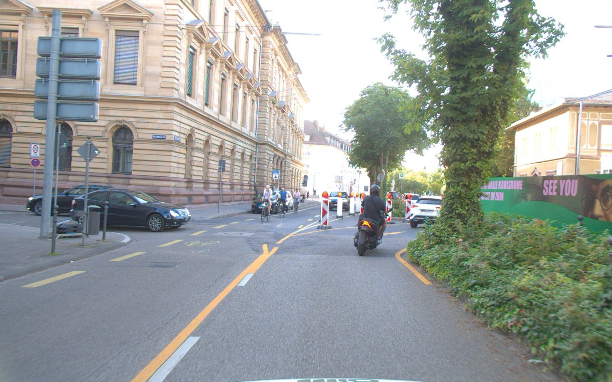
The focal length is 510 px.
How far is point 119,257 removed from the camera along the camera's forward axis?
12.1 m

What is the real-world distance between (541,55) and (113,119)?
22.7m

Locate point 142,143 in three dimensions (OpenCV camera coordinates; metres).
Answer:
(-8.98, -2.27, 27.37)

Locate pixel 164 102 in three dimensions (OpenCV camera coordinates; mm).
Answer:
(-7762, -4317, 27208)

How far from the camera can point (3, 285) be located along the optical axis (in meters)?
8.39

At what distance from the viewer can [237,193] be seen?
4192 cm

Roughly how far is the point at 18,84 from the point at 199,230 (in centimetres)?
1605

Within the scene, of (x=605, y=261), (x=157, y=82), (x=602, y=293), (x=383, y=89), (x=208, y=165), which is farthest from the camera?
(x=383, y=89)

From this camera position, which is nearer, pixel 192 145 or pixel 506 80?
pixel 506 80

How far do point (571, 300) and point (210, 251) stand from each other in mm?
9652

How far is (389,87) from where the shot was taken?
37851 mm

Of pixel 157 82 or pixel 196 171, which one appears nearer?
pixel 157 82

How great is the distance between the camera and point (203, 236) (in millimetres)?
16466

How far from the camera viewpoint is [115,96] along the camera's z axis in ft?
89.0

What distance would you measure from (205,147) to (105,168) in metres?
7.99

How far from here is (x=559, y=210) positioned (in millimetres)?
12087

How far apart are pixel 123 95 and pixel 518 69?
22.0 metres

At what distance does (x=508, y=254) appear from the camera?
25.6 feet

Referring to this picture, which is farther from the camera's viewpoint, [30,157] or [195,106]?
[195,106]

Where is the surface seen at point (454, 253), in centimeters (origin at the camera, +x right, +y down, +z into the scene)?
(252, 111, 908)

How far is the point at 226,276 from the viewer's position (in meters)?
9.19

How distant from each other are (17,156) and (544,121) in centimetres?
4801

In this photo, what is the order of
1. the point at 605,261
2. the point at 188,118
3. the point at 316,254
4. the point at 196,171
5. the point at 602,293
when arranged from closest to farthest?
the point at 602,293, the point at 605,261, the point at 316,254, the point at 188,118, the point at 196,171
